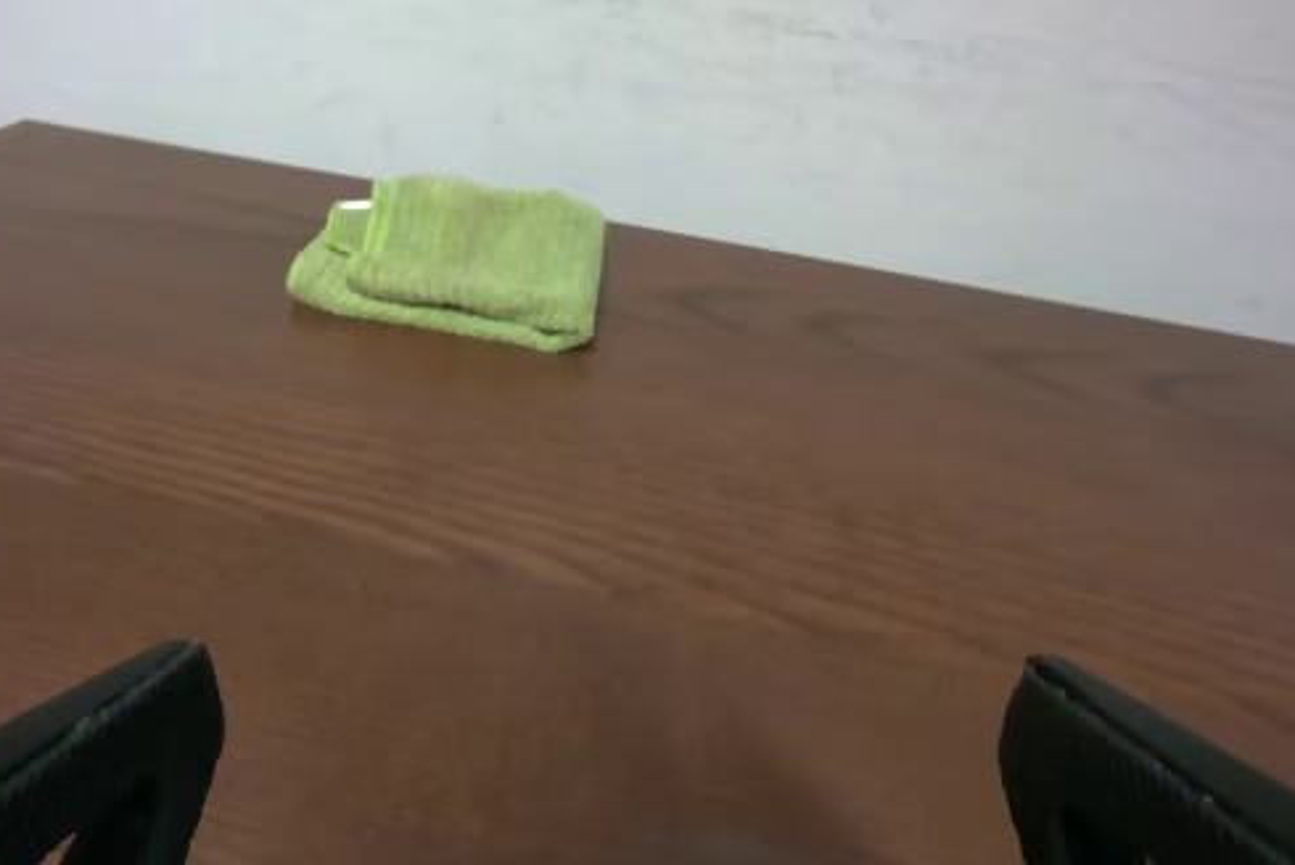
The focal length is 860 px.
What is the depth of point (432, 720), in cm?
27.2
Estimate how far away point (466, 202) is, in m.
0.504
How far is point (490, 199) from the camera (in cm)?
51.0
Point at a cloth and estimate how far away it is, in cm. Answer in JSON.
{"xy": [469, 257], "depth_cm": 48.2}
